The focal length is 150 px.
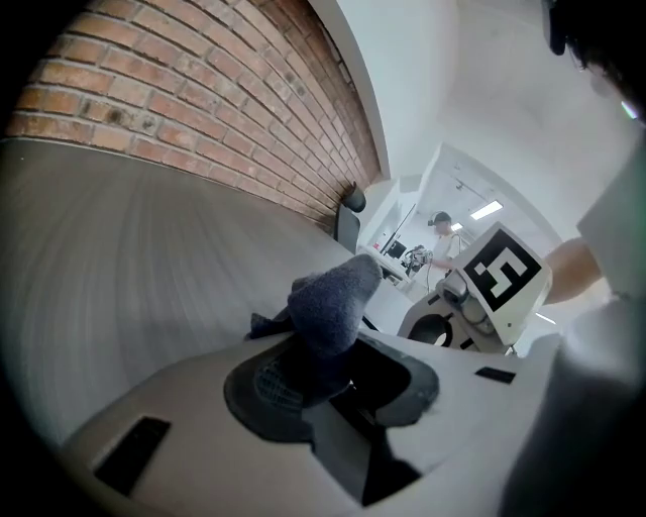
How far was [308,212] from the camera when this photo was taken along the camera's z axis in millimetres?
913

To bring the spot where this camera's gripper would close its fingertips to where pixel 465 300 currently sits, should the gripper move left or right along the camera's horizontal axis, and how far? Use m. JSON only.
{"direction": "right", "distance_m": 0.128}

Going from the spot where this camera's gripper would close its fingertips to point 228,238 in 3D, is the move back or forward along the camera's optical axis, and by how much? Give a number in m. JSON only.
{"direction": "forward", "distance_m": 0.099}

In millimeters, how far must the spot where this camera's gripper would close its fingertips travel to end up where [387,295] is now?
399

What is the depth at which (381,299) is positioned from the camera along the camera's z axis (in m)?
0.383

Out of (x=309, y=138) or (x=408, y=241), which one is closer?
(x=309, y=138)

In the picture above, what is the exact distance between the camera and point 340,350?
0.246 ft

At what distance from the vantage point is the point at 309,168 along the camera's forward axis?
69.4cm

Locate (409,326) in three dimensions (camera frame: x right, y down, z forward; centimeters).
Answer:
(10.3, 8.9, 16.5)

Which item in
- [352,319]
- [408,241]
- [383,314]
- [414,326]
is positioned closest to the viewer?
[352,319]

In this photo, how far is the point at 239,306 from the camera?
12.7 centimetres

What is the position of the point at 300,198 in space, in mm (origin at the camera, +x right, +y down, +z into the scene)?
(-138, -300, 784)

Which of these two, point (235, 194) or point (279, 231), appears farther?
point (235, 194)

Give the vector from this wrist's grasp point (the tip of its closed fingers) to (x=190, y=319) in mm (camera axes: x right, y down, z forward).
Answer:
(-108, -5, -24)

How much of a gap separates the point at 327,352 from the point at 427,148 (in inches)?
66.42

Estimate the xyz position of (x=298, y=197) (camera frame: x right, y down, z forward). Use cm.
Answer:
(-14.6, -30.0, 76.9)

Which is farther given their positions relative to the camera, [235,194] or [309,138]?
[309,138]

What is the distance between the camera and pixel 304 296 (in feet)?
0.271

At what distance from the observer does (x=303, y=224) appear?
2.075ft

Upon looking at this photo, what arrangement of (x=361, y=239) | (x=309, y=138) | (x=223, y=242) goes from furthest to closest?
(x=361, y=239), (x=309, y=138), (x=223, y=242)

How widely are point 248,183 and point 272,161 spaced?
126 mm

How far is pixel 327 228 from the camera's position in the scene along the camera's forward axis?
4.023 feet

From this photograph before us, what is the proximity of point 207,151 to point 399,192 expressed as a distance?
1640 millimetres

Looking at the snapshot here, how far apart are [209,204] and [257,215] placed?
13.6cm

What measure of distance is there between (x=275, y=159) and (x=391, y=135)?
2.429ft

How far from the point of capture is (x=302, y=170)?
0.671m

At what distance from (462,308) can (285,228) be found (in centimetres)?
42.2
